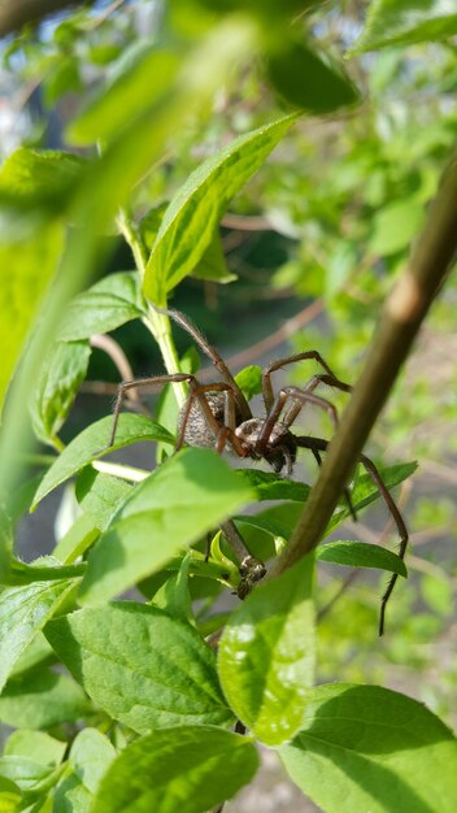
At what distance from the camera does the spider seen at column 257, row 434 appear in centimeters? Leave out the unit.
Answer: 26.8
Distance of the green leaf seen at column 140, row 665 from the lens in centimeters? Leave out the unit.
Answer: 19.1
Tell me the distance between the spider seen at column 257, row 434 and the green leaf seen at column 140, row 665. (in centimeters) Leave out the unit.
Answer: 8.5
